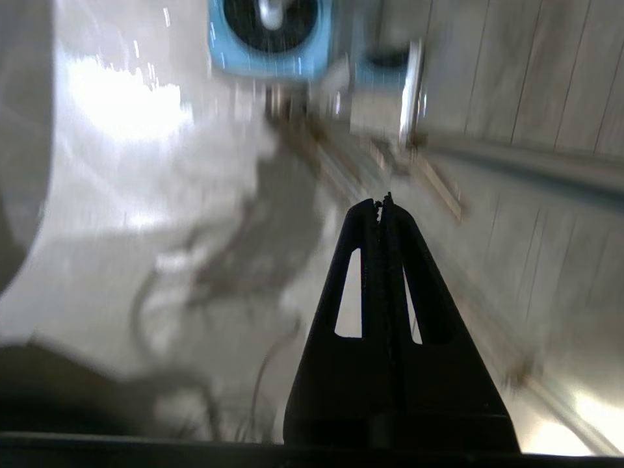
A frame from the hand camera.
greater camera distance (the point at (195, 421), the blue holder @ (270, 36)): the point at (195, 421)
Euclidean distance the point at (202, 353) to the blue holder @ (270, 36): 0.432 m
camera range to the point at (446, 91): 0.563 m
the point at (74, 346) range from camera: 0.561 m
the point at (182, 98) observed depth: 0.510 m
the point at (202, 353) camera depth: 0.600 m
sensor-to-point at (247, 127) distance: 0.536 m
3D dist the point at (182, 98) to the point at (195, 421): 0.452 m
